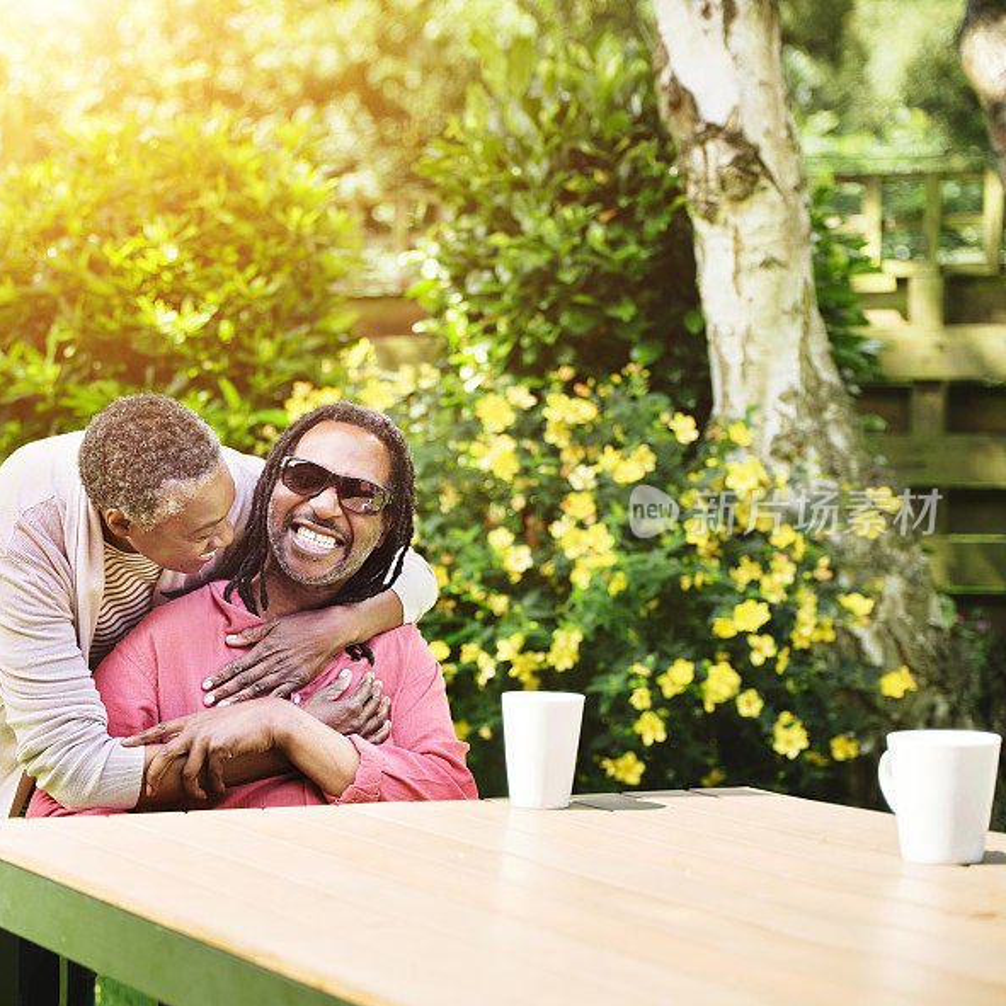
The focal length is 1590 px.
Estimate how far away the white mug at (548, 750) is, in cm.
208.0
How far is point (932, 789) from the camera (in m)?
1.739
